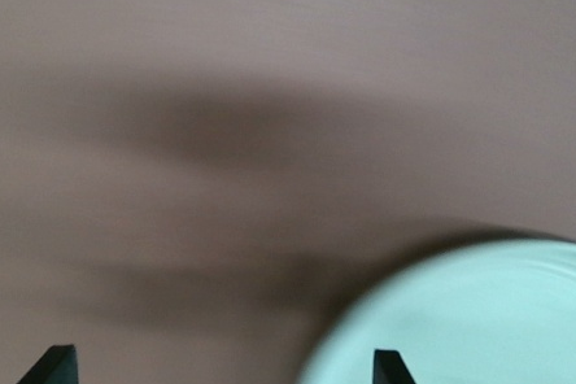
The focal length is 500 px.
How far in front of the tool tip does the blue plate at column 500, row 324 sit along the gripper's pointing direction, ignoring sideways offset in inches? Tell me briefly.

2.8 in.

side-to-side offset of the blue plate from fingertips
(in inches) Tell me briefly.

Just about 4.9 in right.

